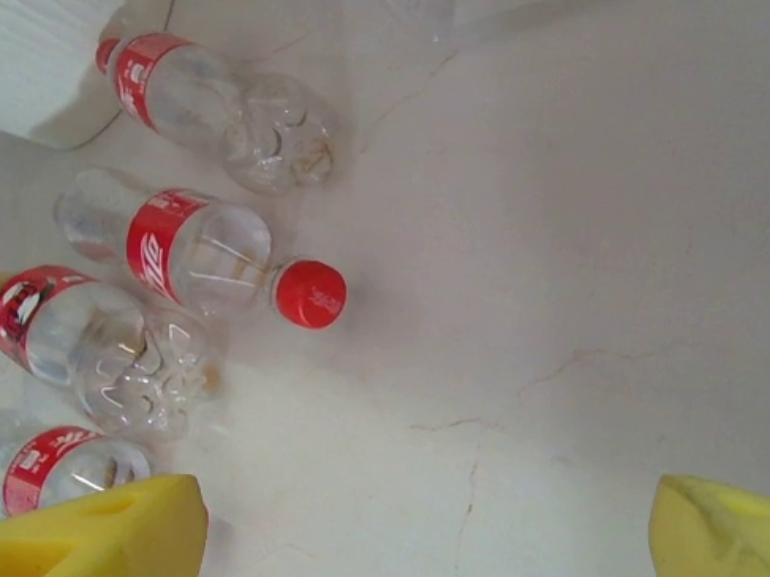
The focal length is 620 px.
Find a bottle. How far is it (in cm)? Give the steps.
Location: (195, 247)
Edges: (176, 301), (225, 203)
Span in the image = √((225 - 176)² + (301 - 203)²) = 110 px
True span ≈ 5.5 cm
Distance from the camera = focal length · true span / span in the image = 620 · 5.5 / 110 = 31.0 cm
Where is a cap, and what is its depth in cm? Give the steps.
Location: (312, 290)
Edges: (274, 294), (345, 294)
Span in the image = 345 - 274 = 71 px
True span ≈ 3.2 cm
Distance from the camera = focal length · true span / span in the image = 620 · 3.2 / 71 = 27.9 cm
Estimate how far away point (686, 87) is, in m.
0.24
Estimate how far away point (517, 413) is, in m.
0.25
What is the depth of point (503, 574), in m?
0.23
